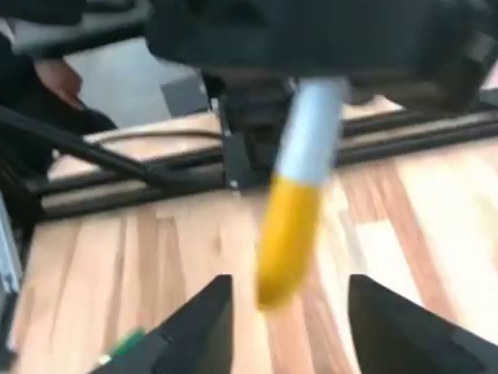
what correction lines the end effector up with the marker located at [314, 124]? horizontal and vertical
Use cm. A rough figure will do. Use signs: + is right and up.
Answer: (0, 4)
